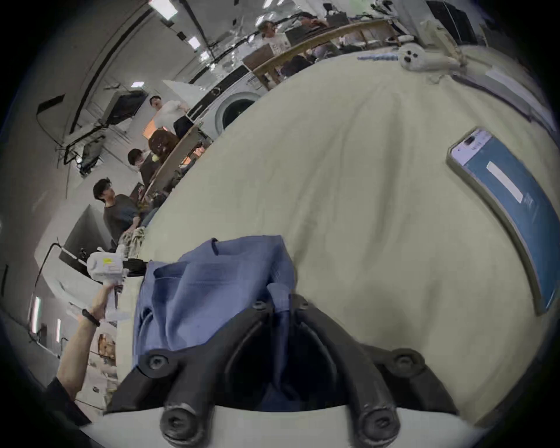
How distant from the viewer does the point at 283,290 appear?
10.6 centimetres

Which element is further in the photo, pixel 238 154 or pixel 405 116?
pixel 238 154

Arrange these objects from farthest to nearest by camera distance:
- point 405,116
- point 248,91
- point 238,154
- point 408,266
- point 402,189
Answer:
point 248,91 → point 238,154 → point 405,116 → point 402,189 → point 408,266

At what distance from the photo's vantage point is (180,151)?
118.5cm

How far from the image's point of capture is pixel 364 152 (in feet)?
0.433

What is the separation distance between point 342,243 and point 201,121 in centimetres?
137.3

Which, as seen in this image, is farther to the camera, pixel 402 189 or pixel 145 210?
pixel 145 210

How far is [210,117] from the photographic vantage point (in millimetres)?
1024

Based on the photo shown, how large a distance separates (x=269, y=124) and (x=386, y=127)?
0.272 metres

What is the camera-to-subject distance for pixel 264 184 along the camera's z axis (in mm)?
204

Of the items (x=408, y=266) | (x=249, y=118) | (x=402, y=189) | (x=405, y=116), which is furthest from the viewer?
(x=249, y=118)

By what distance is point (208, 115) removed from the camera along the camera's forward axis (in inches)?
39.55

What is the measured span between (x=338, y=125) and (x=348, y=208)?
0.422 ft

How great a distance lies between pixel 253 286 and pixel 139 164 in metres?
2.307

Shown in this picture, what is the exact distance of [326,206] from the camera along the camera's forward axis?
13.0 cm

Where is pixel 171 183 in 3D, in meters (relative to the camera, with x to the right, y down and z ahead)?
(-1.346, -0.502, 1.733)

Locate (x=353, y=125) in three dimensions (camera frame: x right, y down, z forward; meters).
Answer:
(0.086, -0.115, 0.159)

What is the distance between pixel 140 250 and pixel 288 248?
1.022 metres

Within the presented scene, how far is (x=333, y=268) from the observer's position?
0.336ft

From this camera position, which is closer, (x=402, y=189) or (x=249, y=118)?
(x=402, y=189)

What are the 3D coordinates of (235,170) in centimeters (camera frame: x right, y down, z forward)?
(-8.5, -10.1, 29.6)

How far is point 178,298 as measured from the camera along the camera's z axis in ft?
0.435

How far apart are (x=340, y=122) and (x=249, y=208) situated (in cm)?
16.1
